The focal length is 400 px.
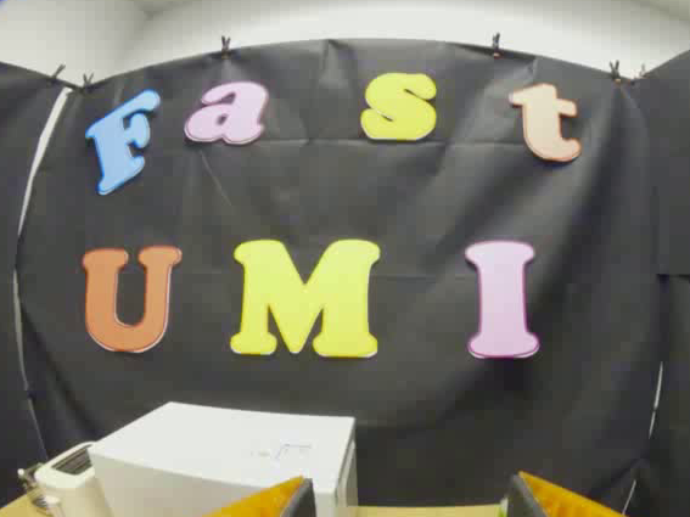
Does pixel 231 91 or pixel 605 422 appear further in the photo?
pixel 231 91

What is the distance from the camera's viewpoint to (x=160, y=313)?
85.5 centimetres

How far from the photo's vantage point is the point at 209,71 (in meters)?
0.976

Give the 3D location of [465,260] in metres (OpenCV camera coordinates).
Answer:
(0.268, 0.001, 0.843)

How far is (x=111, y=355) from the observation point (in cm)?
83.8

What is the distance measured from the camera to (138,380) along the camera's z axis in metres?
0.834

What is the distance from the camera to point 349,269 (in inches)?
34.66

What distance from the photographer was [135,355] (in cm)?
84.0

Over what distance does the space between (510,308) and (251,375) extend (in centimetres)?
62.4

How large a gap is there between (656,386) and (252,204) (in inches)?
44.53

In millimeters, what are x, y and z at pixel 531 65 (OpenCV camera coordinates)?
(484, -663, 894)

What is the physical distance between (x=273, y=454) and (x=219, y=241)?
58.3 centimetres

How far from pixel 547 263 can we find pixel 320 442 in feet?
2.114

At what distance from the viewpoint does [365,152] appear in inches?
35.57

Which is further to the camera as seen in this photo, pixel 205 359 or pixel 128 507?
pixel 205 359

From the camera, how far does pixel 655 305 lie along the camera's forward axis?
2.366ft

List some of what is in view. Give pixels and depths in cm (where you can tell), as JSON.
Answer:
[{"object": "white toaster", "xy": [73, 492]}, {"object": "microwave", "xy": [226, 481], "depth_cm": 42.2}]
